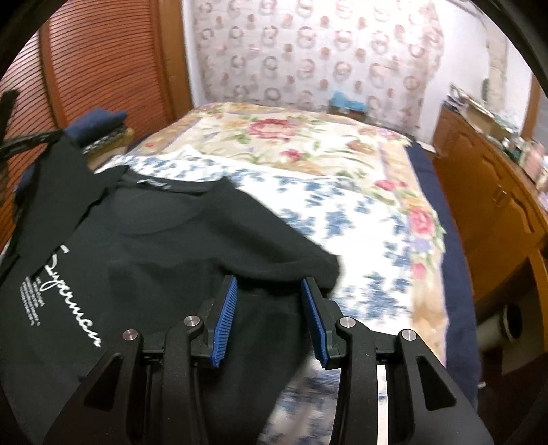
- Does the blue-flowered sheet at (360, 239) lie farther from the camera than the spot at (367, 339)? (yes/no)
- yes
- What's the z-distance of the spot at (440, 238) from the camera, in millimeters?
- 490 millimeters
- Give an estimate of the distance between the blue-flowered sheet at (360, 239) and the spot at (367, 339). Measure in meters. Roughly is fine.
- 0.13 meters
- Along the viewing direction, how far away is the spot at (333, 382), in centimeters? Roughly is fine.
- 10 centimeters
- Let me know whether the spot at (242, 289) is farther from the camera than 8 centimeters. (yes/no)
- yes
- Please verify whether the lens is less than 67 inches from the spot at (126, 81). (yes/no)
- yes
